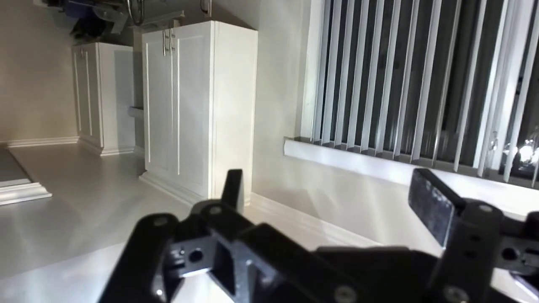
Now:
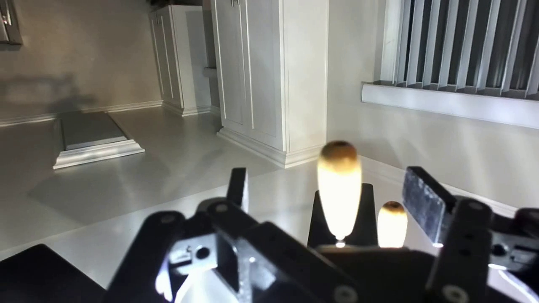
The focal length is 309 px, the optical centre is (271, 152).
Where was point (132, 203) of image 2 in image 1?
[30, 260]
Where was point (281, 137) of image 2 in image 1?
[206, 185]
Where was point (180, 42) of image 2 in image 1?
[105, 80]
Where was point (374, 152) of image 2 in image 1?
[295, 202]
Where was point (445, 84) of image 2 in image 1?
[352, 145]
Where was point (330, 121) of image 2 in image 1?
[255, 170]
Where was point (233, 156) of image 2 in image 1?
[155, 203]
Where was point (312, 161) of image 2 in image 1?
hidden
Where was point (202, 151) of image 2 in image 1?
[121, 197]
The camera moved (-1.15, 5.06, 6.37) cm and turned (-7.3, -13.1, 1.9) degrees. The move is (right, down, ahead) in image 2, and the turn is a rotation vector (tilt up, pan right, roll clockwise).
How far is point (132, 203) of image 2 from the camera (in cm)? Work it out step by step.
In image 1: (30, 260)
Lens distortion: small
Without the rotation = (30, 260) rotated by (7.3, 13.1, -1.9) degrees = (136, 212)
Parallax in y = 212 − 203 = 9 px, too small to triangulate
Estimated depth ≈ 141.5 cm
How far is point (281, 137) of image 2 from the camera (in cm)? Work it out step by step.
In image 1: (206, 185)
Lens distortion: small
Without the rotation = (206, 185) rotated by (7.3, 13.1, -1.9) degrees = (278, 146)
Parallax in y = 146 − 137 = 9 px, too small to triangulate
Estimated depth ≈ 182.6 cm
